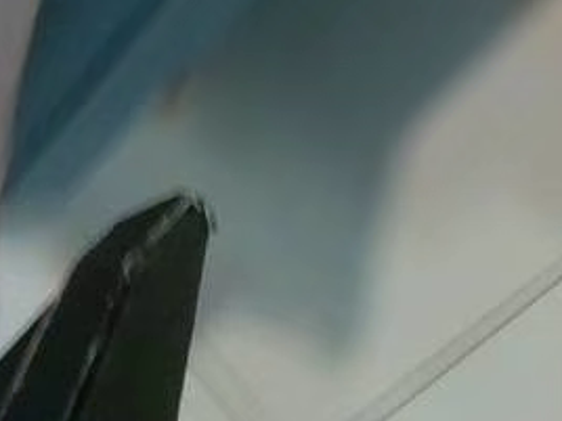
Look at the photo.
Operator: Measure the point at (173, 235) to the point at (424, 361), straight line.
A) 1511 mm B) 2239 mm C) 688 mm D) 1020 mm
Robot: C
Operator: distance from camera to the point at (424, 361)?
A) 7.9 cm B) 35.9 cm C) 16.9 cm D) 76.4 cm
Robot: D
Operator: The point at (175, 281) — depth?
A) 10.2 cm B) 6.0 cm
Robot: A
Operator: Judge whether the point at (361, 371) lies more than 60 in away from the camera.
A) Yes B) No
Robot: B
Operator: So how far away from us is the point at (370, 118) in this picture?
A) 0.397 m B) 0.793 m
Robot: B
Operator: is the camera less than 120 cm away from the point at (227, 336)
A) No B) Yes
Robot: B
